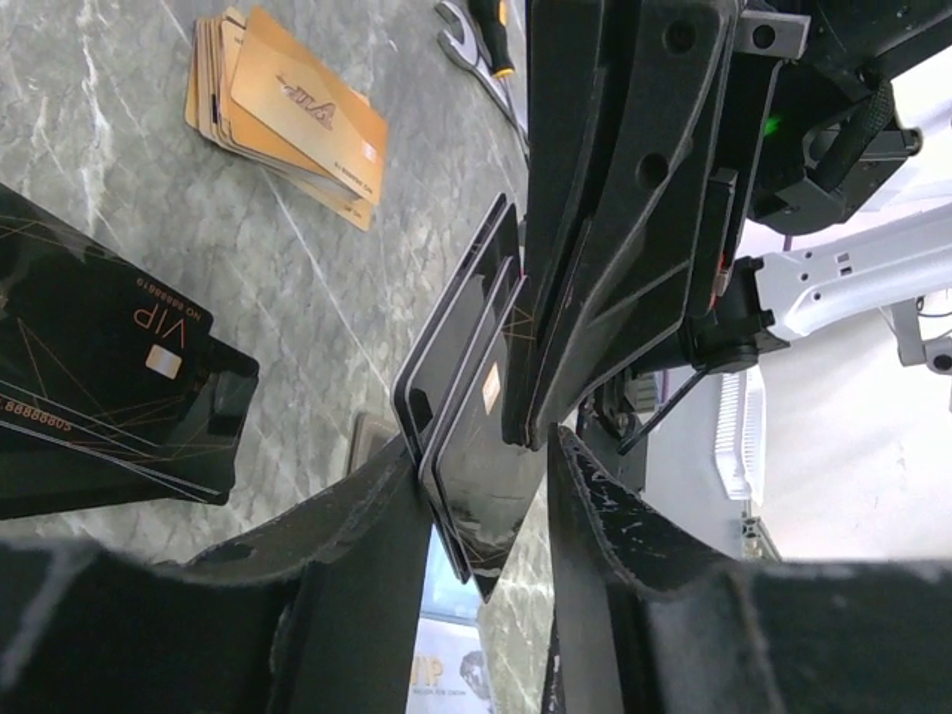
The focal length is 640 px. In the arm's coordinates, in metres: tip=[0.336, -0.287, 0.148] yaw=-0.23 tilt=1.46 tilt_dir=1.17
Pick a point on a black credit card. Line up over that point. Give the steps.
Black credit card: at (26, 311)
Going straight down, the gripper lands at: (165, 510)
Gap right in the image ≈ -0.061 m
Gap up in the image ≈ 0.043 m
Image right, in the arm's axes = (cos(yaw), sin(yaw)) = (cos(-0.23), sin(-0.23)) = (0.974, -0.228)
Image up, in the arm's axes = (-sin(yaw), cos(yaw)) = (0.228, 0.974)
Move = gap right × image right + gap up × image up = -0.061 × (0.974, -0.228) + 0.043 × (0.228, 0.974) = (-0.050, 0.056) m
Goal = tip + move = (0.336, -0.287) + (-0.050, 0.056) = (0.286, -0.231) m
Distance to move = √((-0.050)² + 0.056²) = 0.075 m
Already lined up (within 0.02 m)? 0.075 ≥ 0.02, so no
